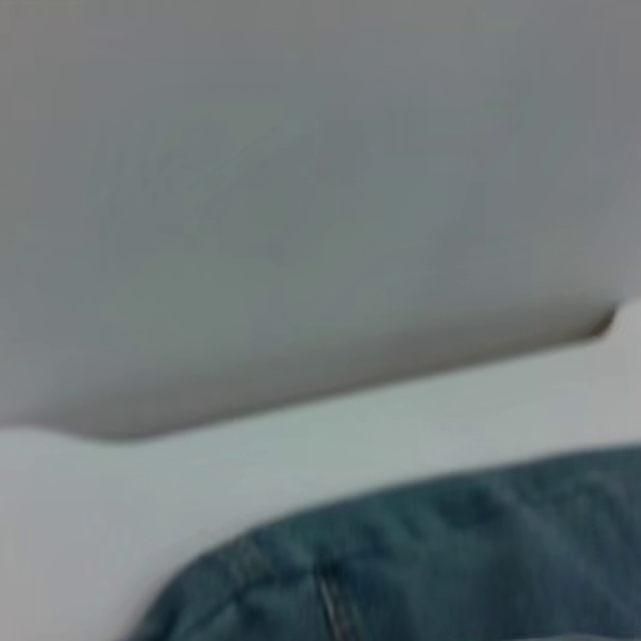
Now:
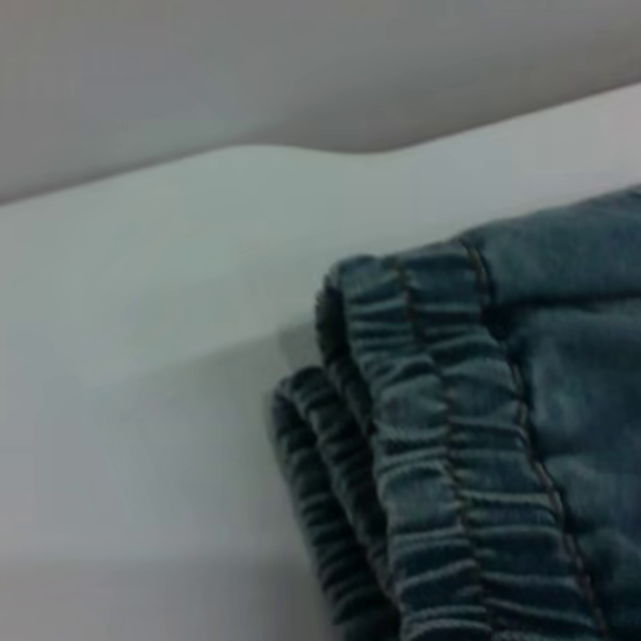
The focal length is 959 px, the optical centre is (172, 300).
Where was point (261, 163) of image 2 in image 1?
[26, 459]
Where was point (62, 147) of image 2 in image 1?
out of view
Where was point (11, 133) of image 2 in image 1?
out of view
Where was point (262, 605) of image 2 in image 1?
out of view
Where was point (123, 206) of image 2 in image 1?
out of view
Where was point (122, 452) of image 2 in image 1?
out of view
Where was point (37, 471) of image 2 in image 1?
out of view
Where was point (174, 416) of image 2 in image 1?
out of view
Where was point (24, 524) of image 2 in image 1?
out of view
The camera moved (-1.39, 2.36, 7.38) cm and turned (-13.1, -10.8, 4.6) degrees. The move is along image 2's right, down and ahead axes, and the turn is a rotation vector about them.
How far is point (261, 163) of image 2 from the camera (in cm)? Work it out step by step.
Match in image 1: (26, 459)
Lens distortion: small
Corrected for the turn = (26, 459) rotated by (13.1, 10.8, -4.6) degrees = (213, 241)
Shift in y = 241 - 163 = 78 px
Pixels from centre = 241 - 300 = -59 px
Depth = (focal length · move down - pixels from centre · move ahead) / shift = (959 · 2.36 - (-59) · 7.38) / 78 = (2263.24 - (-435.42)) / 78 = 2698.66 / 78 = 34.6 cm
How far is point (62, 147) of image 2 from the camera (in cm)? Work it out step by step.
Match in image 1: out of view, so can't triangulate
Depth by eye ≈ 33.1 cm
